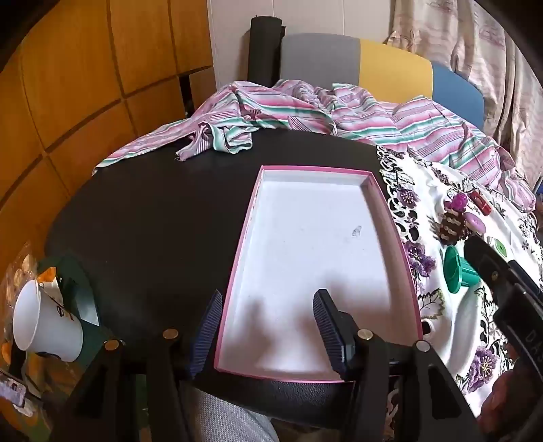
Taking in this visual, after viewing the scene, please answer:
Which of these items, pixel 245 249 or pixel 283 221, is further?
pixel 283 221

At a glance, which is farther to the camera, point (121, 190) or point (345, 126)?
point (345, 126)

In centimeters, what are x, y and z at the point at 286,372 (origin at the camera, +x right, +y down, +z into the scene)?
(1.8, 12.3, 16.1)

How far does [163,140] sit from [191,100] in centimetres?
62.0

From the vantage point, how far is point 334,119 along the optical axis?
1.906ft

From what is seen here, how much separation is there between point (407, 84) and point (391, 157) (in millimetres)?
644

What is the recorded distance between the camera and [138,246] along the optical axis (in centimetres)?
27.3

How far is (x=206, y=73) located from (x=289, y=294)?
4.417 feet

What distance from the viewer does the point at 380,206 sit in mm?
266

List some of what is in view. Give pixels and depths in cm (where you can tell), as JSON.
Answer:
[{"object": "striped sheet", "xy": [305, 105], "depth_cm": 51.6}, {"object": "white cup", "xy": [44, 319]}, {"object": "pink-rimmed white box", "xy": [345, 173], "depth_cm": 31.2}]

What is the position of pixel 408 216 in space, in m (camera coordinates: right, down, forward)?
(0.224, -0.034, 0.276)

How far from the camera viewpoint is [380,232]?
0.254 metres

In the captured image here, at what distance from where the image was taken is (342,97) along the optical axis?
635 mm

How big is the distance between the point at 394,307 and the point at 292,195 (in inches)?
8.48

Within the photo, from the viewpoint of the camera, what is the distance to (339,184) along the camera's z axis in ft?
1.067

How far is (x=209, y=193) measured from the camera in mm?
335

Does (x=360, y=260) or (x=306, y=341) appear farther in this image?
(x=360, y=260)

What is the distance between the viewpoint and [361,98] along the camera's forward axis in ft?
2.027
